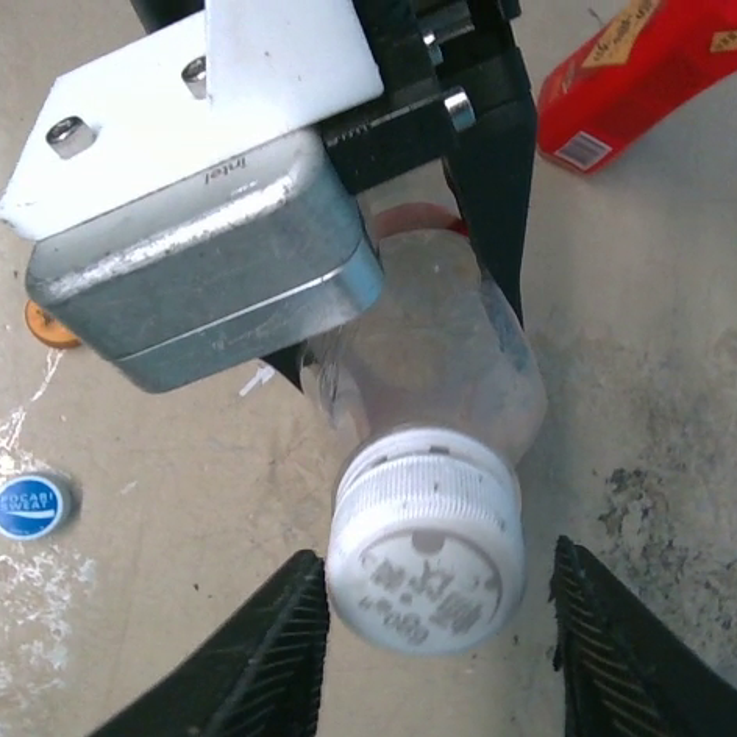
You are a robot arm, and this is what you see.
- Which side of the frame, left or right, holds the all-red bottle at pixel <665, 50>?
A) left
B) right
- B
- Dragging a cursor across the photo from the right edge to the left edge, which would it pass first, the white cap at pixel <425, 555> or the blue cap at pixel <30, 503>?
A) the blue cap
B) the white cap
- B
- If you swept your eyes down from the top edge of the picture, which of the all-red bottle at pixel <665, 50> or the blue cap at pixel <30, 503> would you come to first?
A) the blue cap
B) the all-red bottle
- B
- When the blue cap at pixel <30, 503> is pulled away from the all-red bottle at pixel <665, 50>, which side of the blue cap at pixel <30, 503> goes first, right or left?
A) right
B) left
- B
